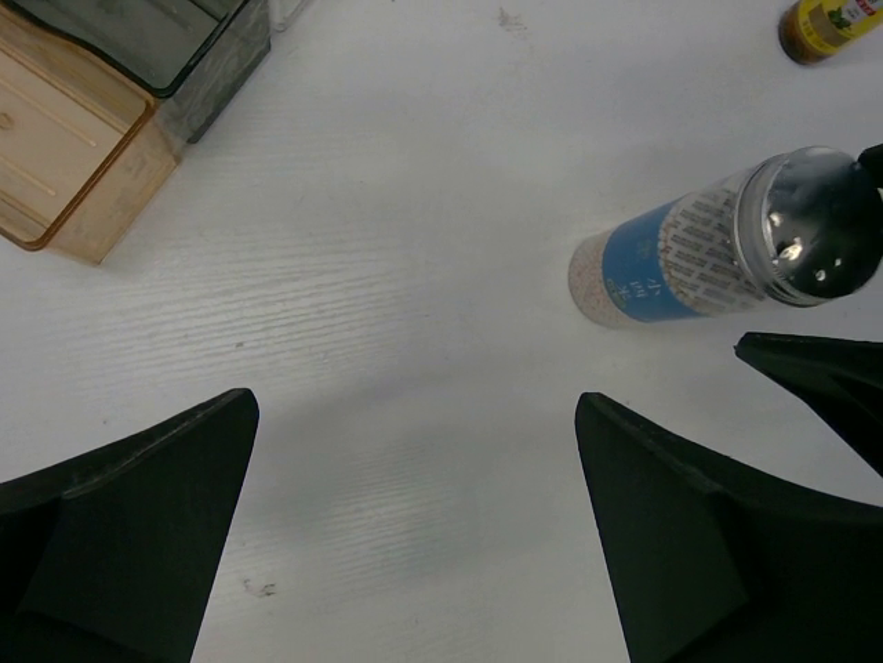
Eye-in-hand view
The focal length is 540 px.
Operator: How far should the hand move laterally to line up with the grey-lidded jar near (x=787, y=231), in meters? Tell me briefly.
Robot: 0.127 m right, approximately.
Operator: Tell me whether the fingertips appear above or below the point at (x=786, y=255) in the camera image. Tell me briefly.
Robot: The fingertips appear below the point at (x=786, y=255) in the camera image.
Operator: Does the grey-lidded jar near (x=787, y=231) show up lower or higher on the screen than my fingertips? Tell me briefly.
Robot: The grey-lidded jar near (x=787, y=231) is higher in the picture.
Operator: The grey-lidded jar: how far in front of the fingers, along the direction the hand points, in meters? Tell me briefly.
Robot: Still 0.065 m.
